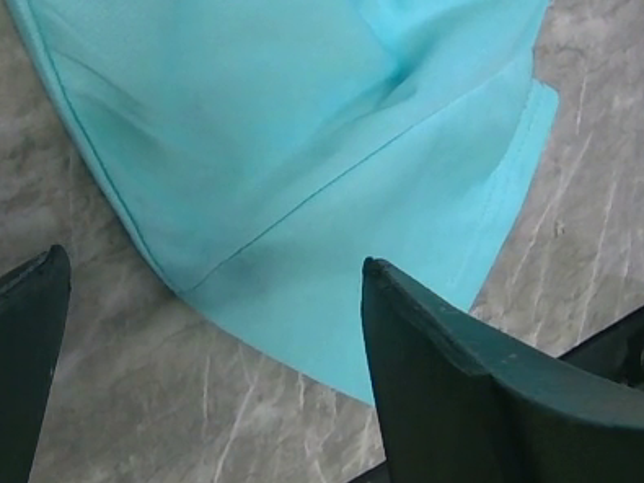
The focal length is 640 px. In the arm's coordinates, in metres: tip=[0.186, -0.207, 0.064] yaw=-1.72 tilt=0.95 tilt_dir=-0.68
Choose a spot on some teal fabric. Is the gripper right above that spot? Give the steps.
Teal fabric: pixel (279, 0)
Where the gripper would land: (118, 235)
Offset right in the image: about 0.043 m
Offset up in the image: about 0.071 m
Image right, in the arm's axes = (cos(yaw), sin(yaw)) = (cos(-1.72), sin(-1.72)) = (-0.149, -0.989)
Image up, in the arm's axes = (-sin(yaw), cos(yaw)) = (0.989, -0.149)
Move = offset right * image right + offset up * image up = 0.043 * (-0.149, -0.989) + 0.071 * (0.989, -0.149) = (0.064, -0.053) m
Goal = tip + move = (0.186, -0.207) + (0.064, -0.053) = (0.250, -0.260) m
Distance to move = sqrt(0.064^2 + (-0.053)^2) = 0.083 m
Lined up (within 0.02 m)? 0.083 >= 0.02, so no
